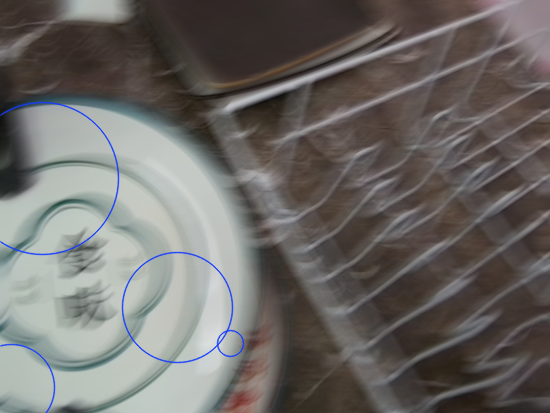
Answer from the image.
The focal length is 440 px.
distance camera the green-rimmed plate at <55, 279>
That's 253 mm.
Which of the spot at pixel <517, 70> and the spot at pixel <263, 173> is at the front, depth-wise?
The spot at pixel <263, 173> sits closer.
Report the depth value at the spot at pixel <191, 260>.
I'd say 266 mm.
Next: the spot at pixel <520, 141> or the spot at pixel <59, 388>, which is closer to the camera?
It's the spot at pixel <59, 388>.
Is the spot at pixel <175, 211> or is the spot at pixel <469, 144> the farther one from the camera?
My answer is the spot at pixel <469, 144>.
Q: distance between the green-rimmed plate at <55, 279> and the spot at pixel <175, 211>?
It comes to 74 mm.
